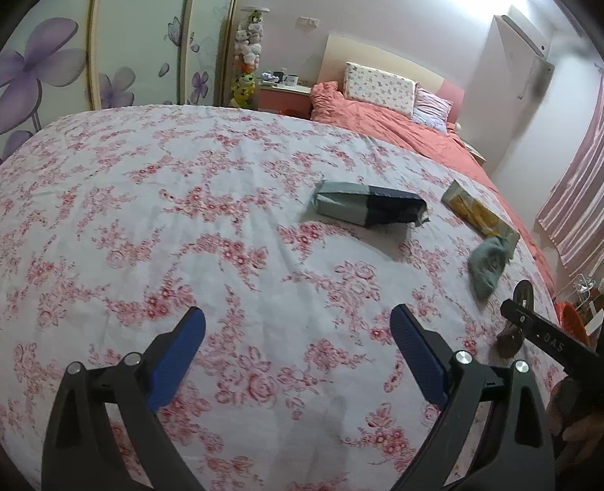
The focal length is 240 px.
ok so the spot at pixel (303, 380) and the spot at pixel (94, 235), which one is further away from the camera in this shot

The spot at pixel (94, 235).

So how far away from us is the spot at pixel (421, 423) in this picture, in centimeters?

10.7 cm.

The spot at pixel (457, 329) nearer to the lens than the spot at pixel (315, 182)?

Yes.

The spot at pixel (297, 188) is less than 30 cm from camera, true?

Yes.

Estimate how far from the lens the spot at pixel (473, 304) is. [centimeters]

18.3 cm.

